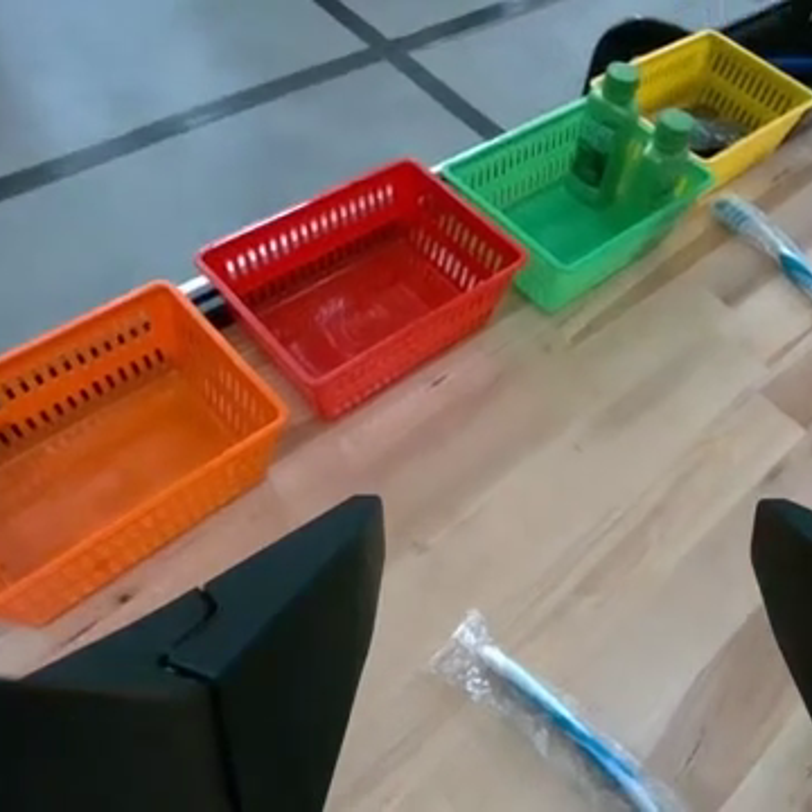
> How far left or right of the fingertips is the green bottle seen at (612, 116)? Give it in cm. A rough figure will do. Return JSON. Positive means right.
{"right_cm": 6}
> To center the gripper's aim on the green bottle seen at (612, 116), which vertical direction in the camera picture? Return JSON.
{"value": "up"}
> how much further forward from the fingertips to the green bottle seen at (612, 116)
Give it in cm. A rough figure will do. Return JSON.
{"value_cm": 42}
